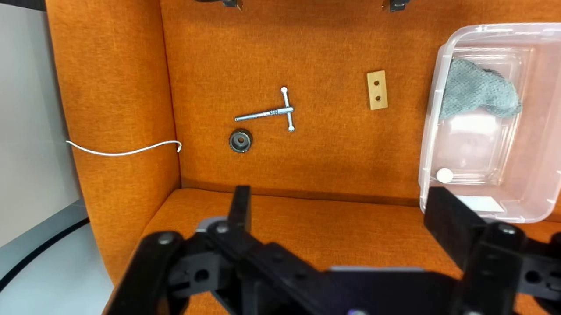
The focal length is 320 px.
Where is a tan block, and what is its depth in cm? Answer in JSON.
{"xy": [377, 90], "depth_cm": 77.3}
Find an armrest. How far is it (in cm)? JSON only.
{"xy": [114, 87], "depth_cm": 71.9}
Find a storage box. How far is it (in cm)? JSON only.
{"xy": [474, 149], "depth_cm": 79.7}
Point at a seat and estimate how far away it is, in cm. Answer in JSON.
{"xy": [333, 153], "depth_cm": 84.6}
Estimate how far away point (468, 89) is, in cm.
70.3
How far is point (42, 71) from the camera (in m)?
0.681
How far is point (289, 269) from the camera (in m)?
0.087
